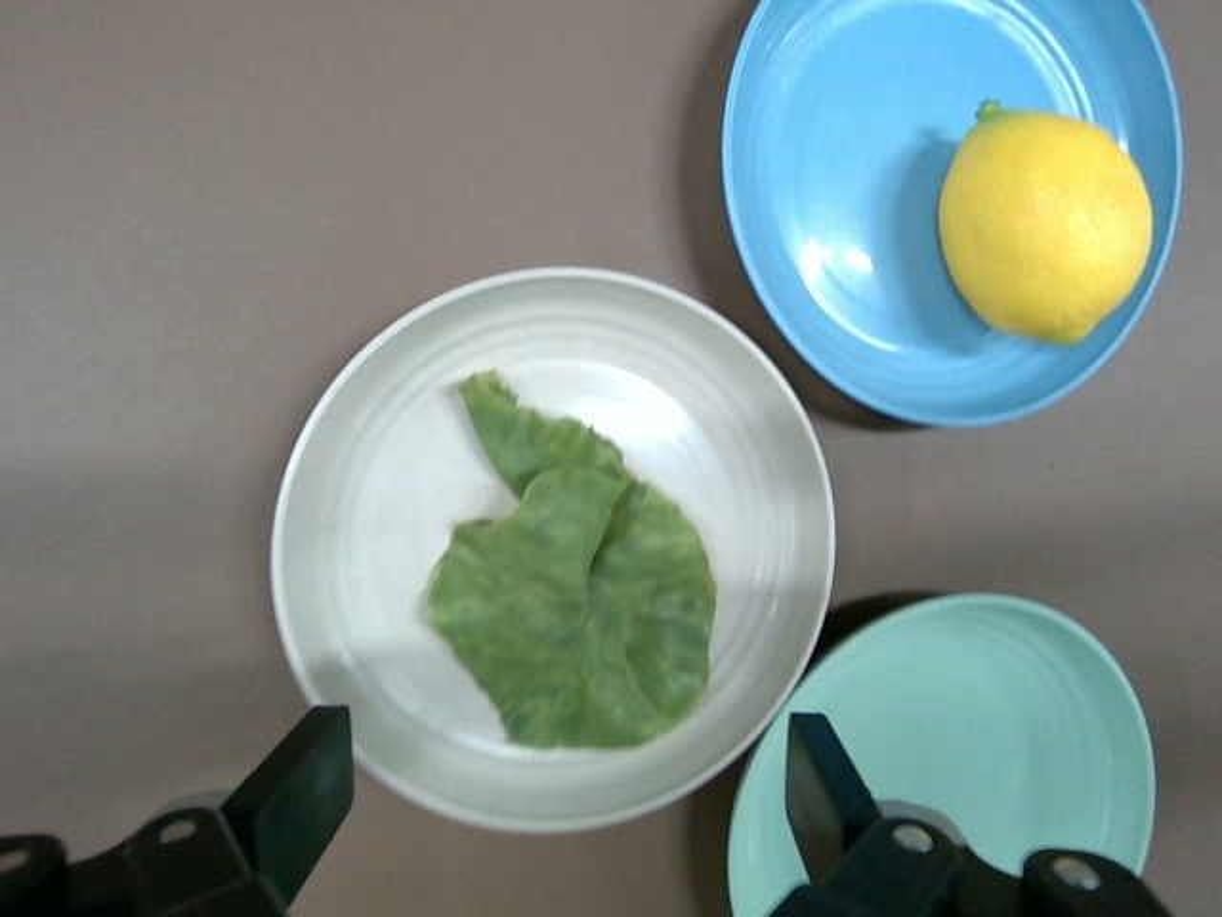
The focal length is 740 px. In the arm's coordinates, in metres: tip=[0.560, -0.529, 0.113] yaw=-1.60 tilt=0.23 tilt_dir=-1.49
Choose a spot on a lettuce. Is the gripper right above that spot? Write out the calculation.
Lettuce: pixel (583, 612)
Spot straight below the gripper: (524, 624)
Error right in the image ≈ 0.022 m
Error up in the image ≈ 0.003 m
Image right, in the arm's axes = (cos(yaw), sin(yaw)) = (cos(-1.60), sin(-1.60)) = (-0.029, -1.000)
Image up, in the arm's axes = (-sin(yaw), cos(yaw)) = (1.000, -0.029)
Move = error right · image right + error up · image up = 0.022 · (-0.029, -1.000) + 0.003 · (1.000, -0.029) = (0.002, -0.022) m
Goal = tip + move = (0.560, -0.529) + (0.002, -0.022) = (0.562, -0.551) m
Distance to move = √(0.002² + (-0.022)²) = 0.022 m
Lined up (within 0.02 m)? 0.022 ≥ 0.02, so no
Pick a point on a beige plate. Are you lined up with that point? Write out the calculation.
Beige plate: pixel (365, 480)
Spot straight below the gripper: (524, 624)
Error right in the image ≈ -0.052 m
Error up in the image ≈ 0.054 m
Image right, in the arm's axes = (cos(yaw), sin(yaw)) = (cos(-1.60), sin(-1.60)) = (-0.029, -1.000)
Image up, in the arm's axes = (-sin(yaw), cos(yaw)) = (1.000, -0.029)
Move = error right · image right + error up · image up = -0.052 · (-0.029, -1.000) + 0.054 · (1.000, -0.029) = (0.056, 0.050) m
Goal = tip + move = (0.560, -0.529) + (0.056, 0.050) = (0.616, -0.479) m
Distance to move = √(0.056² + 0.050²) = 0.075 m
Lined up (within 0.02 m)? 0.075 ≥ 0.02, so no
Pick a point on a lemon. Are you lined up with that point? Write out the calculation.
Lemon: pixel (1045, 222)
Spot straight below the gripper: (524, 624)
Error right in the image ≈ 0.177 m
Error up in the image ≈ 0.137 m
Image right, in the arm's axes = (cos(yaw), sin(yaw)) = (cos(-1.60), sin(-1.60)) = (-0.029, -1.000)
Image up, in the arm's axes = (-sin(yaw), cos(yaw)) = (1.000, -0.029)
Move = error right · image right + error up · image up = 0.177 · (-0.029, -1.000) + 0.137 · (1.000, -0.029) = (0.132, -0.181) m
Goal = tip + move = (0.560, -0.529) + (0.132, -0.181) = (0.692, -0.710) m
Distance to move = √(0.132² + (-0.181)²) = 0.224 m
Lined up (within 0.02 m)? 0.224 ≥ 0.02, so no
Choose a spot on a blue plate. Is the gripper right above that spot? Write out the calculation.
Blue plate: pixel (839, 193)
Spot straight below the gripper: (524, 624)
Error right in the image ≈ 0.127 m
Error up in the image ≈ 0.159 m
Image right, in the arm's axes = (cos(yaw), sin(yaw)) = (cos(-1.60), sin(-1.60)) = (-0.029, -1.000)
Image up, in the arm's axes = (-sin(yaw), cos(yaw)) = (1.000, -0.029)
Move = error right · image right + error up · image up = 0.127 · (-0.029, -1.000) + 0.159 · (1.000, -0.029) = (0.155, -0.132) m
Goal = tip + move = (0.560, -0.529) + (0.155, -0.132) = (0.715, -0.661) m
Distance to move = √(0.155² + (-0.132)²) = 0.204 m
Lined up (within 0.02 m)? 0.204 ≥ 0.02, so no
